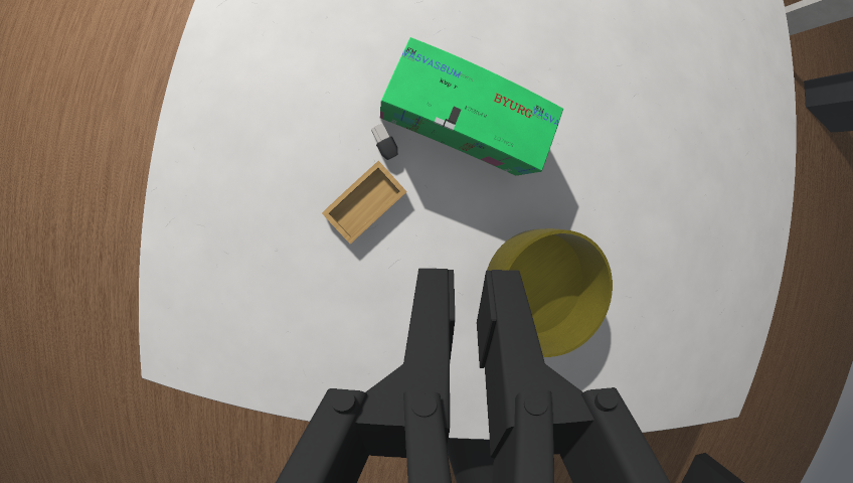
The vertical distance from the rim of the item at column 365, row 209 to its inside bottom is 8 millimeters.
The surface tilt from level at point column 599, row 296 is 88°.
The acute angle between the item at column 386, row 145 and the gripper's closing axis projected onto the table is 61°.
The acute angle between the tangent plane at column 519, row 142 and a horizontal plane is 0°.
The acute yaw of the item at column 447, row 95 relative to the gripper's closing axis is 20°.
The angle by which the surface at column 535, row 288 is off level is 0°.
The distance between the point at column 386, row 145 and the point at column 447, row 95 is 76 millimeters.
